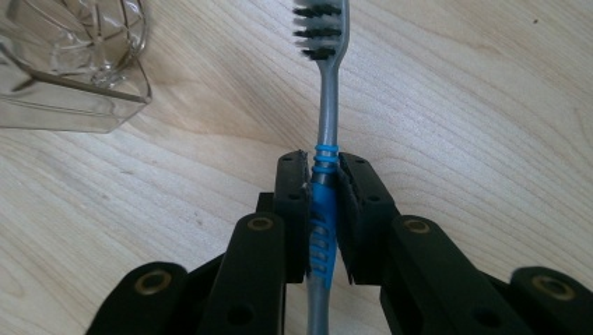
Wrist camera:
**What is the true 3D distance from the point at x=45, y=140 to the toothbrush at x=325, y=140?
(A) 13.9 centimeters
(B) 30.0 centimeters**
A

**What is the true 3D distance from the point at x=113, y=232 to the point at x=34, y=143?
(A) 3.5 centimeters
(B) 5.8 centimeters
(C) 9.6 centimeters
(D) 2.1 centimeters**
B

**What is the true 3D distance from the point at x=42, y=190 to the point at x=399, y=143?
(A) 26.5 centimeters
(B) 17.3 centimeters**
B

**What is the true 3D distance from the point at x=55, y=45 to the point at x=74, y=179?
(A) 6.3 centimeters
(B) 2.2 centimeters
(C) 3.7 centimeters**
A

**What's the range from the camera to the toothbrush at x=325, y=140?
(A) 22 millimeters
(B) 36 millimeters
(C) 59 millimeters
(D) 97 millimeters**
D

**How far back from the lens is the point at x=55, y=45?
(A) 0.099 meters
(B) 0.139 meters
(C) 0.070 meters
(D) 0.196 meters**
B

